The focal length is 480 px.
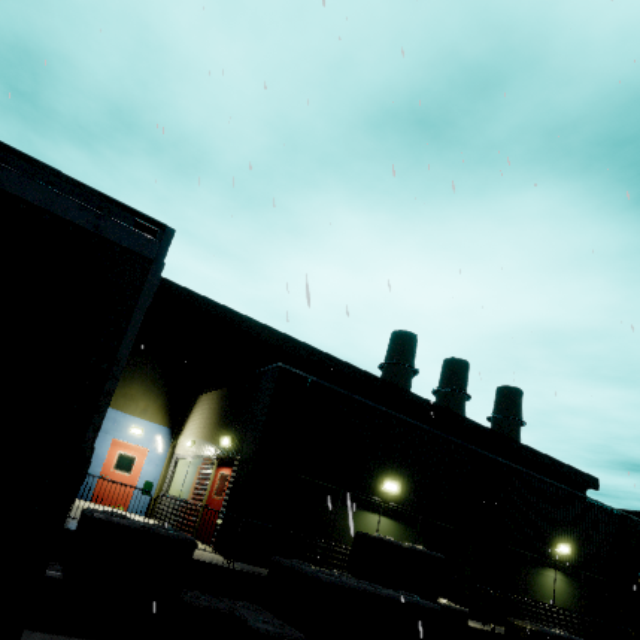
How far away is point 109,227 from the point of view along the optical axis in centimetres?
242

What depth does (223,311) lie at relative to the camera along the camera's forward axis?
2047 centimetres

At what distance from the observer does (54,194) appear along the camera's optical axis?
2298 millimetres

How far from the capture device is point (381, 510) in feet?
45.4

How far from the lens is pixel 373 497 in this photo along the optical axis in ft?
44.9

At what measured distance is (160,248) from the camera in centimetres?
255

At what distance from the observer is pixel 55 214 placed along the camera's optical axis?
2.28 metres

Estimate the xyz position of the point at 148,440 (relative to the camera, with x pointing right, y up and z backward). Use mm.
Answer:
(-6896, -4858, -18000)

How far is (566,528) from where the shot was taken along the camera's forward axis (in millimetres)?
18001

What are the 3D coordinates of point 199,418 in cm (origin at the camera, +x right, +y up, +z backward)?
(-463, -377, -1738)

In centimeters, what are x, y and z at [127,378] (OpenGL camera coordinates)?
(-776, -236, -1814)

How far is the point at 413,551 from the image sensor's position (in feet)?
35.0
